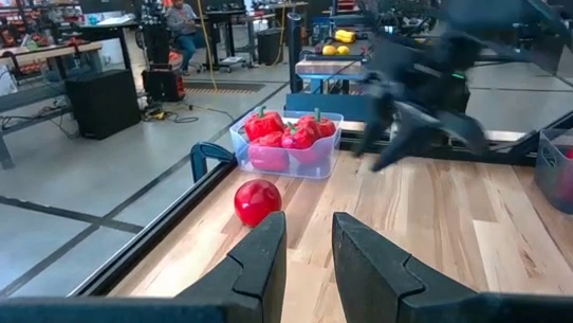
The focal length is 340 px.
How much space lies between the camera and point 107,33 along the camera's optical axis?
3.559 m

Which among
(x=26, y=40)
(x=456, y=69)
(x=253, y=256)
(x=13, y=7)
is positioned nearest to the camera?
(x=253, y=256)

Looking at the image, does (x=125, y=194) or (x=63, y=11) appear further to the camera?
(x=63, y=11)

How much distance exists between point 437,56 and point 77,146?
11.477 ft

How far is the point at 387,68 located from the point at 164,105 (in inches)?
165.23

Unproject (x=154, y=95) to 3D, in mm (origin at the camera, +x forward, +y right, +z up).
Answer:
(4229, -1631, 809)

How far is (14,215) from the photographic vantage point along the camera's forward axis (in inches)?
83.28

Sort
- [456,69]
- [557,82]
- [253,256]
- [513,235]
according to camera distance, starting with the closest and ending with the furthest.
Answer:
[253,256] < [456,69] < [513,235] < [557,82]

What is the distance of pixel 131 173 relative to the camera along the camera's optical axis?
259.2 centimetres

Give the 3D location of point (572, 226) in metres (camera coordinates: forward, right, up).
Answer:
(0.462, 0.387, -0.087)

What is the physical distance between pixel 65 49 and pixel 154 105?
1.209 m

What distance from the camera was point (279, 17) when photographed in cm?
555.3

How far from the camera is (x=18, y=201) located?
2279 millimetres

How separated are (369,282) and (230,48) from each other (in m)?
5.998

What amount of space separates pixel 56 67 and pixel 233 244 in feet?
12.342

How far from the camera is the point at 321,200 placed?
54.9cm

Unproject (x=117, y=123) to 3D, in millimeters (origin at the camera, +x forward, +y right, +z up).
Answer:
(3429, -1703, 383)

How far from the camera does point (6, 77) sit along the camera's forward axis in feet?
10.783

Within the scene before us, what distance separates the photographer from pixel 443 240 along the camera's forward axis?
44.6cm

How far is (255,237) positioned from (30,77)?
14.288 feet

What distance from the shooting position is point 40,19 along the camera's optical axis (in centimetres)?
331.9

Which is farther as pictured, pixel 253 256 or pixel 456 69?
pixel 456 69

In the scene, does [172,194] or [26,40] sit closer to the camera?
[172,194]
